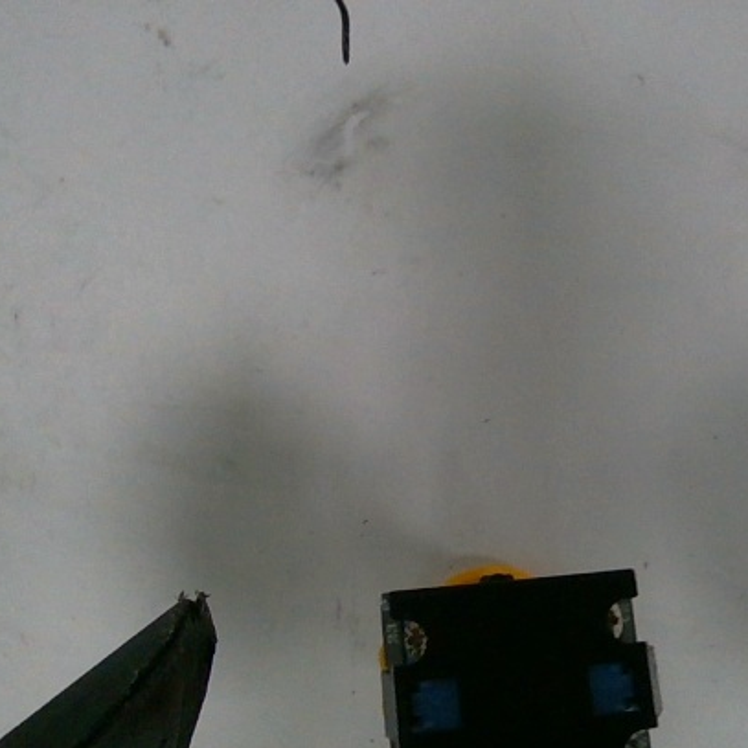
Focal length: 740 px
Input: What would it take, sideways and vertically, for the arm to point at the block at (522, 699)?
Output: 0.002m to the right, 0.004m down
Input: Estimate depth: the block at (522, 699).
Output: approximately 0.093m
